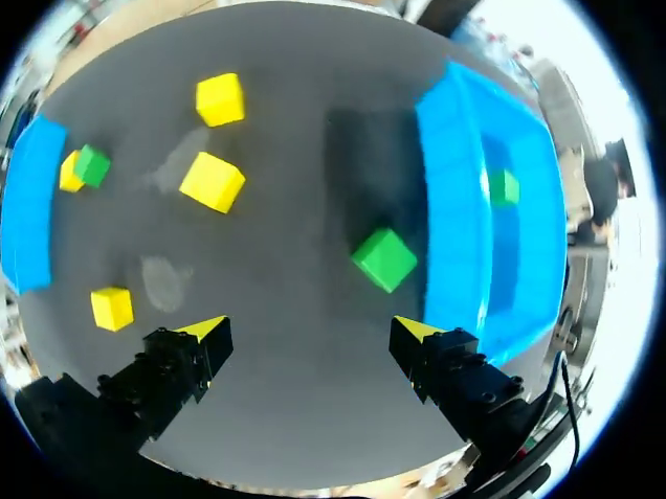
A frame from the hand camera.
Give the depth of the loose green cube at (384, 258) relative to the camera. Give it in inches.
5.4 in
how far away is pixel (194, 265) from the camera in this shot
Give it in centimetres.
14.3 cm
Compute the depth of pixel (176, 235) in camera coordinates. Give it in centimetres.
14.0 cm
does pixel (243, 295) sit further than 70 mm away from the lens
Yep
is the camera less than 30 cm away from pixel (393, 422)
Yep
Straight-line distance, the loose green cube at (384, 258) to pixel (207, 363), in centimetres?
11.4 cm
